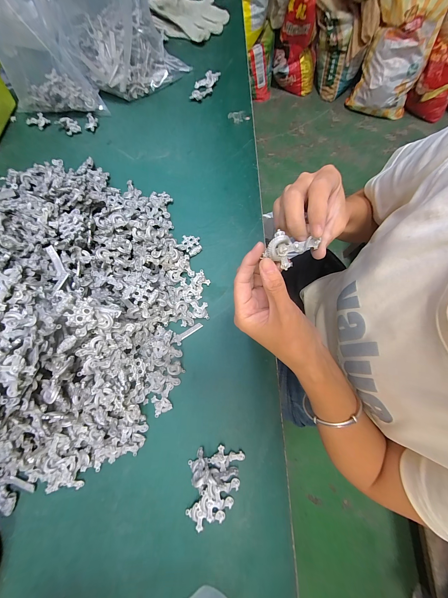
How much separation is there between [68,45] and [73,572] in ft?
2.947

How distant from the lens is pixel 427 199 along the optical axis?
20.1cm

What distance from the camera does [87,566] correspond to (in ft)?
0.949

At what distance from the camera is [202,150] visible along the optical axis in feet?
1.484

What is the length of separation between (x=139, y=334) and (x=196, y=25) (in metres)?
0.730

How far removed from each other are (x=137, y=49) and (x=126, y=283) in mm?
516

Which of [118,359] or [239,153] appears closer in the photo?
[118,359]

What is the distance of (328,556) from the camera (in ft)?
2.804

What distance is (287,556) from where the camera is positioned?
28.1cm

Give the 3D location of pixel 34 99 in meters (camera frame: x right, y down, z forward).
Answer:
(-0.404, -0.425, 0.477)

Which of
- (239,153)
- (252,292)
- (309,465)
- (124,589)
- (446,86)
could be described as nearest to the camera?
(252,292)

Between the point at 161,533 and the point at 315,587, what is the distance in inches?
41.39

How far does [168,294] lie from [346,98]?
78.05 inches

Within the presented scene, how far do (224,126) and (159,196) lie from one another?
8.51 inches

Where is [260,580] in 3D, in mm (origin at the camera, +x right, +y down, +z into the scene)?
(49, 376, 279)

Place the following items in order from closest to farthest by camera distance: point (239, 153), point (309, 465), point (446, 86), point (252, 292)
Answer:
point (252, 292)
point (239, 153)
point (309, 465)
point (446, 86)

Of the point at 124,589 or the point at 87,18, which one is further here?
the point at 87,18

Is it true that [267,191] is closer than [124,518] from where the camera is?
No

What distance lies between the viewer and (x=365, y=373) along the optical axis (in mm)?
234

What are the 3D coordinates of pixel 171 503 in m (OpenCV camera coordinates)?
(-0.074, 0.292, 0.302)

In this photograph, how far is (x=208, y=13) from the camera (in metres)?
0.535

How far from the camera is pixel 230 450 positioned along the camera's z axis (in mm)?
315

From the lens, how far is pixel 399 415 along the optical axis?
0.678ft
